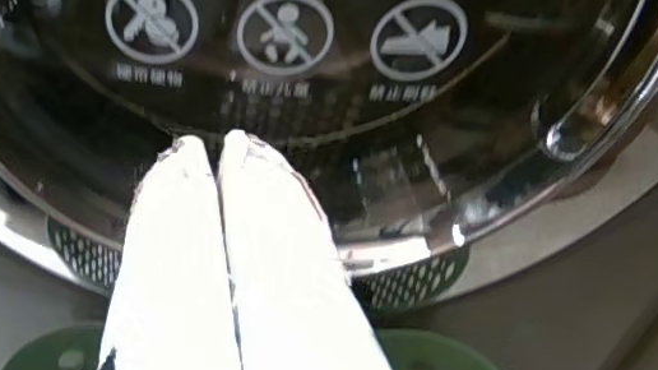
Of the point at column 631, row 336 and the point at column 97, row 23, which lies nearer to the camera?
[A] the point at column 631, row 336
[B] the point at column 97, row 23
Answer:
B
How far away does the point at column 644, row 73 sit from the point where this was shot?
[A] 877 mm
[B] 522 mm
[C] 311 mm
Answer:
B
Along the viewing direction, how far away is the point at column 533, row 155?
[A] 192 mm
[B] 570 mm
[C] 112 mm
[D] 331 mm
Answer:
B
